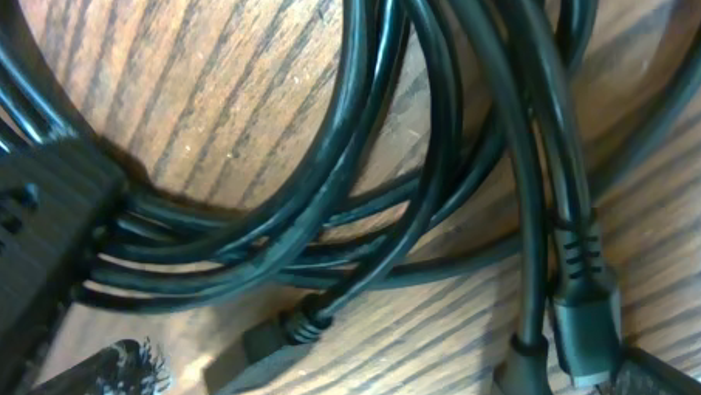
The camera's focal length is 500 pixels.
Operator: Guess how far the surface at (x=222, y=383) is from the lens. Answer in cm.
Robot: 13.9 centimetres.
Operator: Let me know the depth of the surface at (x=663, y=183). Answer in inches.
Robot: 3.1 inches.
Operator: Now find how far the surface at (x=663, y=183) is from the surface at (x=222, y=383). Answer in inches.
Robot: 4.6 inches.
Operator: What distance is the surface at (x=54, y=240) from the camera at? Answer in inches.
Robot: 3.9 inches.
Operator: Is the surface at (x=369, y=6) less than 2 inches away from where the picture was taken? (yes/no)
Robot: No.
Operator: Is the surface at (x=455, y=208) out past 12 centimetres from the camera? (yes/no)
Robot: No.
